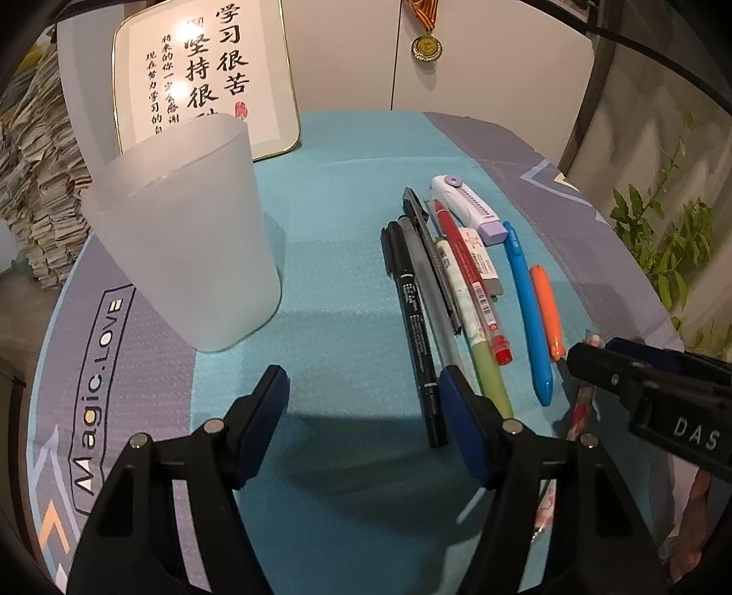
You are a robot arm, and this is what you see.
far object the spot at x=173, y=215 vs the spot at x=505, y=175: The spot at x=505, y=175
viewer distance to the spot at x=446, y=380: 105 mm
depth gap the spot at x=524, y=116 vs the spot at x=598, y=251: 317 mm
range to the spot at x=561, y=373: 128 mm
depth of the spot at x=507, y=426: 71 mm
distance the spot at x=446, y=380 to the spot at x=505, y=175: 251 mm
